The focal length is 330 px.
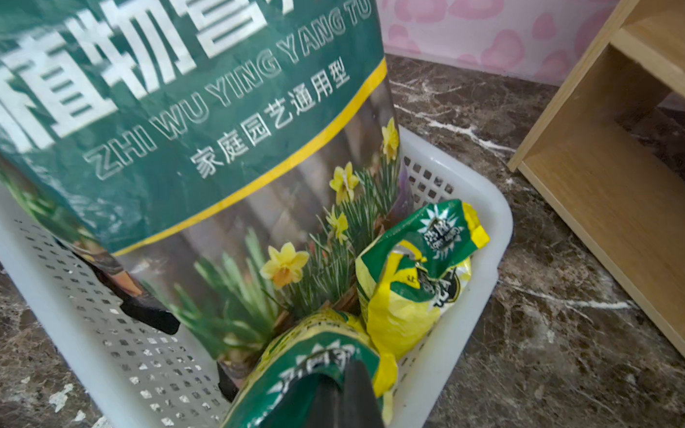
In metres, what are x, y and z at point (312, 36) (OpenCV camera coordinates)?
(-0.014, -0.080, 0.153)

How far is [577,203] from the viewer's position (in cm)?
35.5

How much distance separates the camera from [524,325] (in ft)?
1.03

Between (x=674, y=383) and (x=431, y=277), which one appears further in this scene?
(x=674, y=383)

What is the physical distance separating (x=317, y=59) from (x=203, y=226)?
0.300 ft

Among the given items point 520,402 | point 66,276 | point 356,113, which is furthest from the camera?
point 520,402

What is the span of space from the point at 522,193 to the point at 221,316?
357 millimetres

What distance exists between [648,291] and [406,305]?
11.16 inches

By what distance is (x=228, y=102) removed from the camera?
0.14 m

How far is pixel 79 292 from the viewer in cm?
23.1

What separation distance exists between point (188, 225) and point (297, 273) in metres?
0.06

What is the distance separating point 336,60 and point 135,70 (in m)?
0.09

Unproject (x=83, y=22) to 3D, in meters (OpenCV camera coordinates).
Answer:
(-0.097, -0.067, 0.118)

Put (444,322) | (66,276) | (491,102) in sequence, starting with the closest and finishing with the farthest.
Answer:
(444,322) < (66,276) < (491,102)

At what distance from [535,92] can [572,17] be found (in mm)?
99

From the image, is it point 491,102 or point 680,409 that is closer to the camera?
point 680,409

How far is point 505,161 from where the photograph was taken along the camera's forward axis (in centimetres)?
40.6

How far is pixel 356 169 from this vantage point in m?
0.18

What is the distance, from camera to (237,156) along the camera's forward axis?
0.494 feet

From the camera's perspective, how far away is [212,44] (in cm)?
13.7

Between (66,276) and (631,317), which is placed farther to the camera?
(631,317)

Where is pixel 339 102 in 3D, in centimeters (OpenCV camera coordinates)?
(-0.2, -5.4, 16.8)

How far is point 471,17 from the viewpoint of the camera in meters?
0.47
